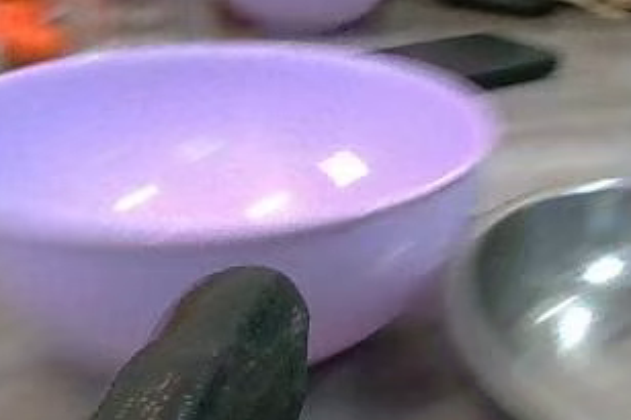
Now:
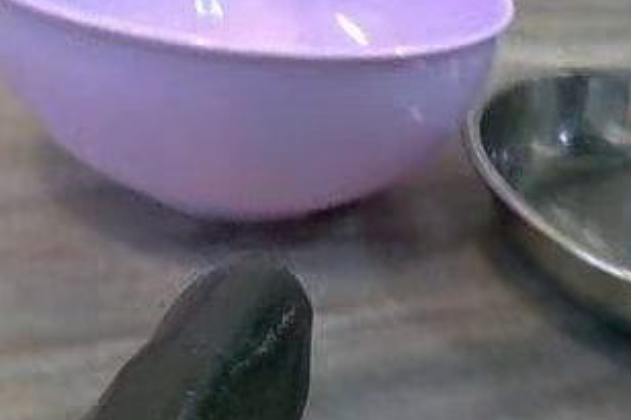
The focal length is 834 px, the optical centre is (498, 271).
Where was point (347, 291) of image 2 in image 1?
out of view
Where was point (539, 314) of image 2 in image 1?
out of view
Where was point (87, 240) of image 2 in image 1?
[53, 417]
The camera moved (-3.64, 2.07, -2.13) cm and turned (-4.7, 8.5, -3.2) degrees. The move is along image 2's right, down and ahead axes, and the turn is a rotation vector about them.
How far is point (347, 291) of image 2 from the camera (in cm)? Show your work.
Match in image 1: out of view, so can't triangulate
Depth ≈ 21.2 cm
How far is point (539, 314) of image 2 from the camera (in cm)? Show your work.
Match in image 1: out of view, so can't triangulate
Depth ≈ 22.1 cm
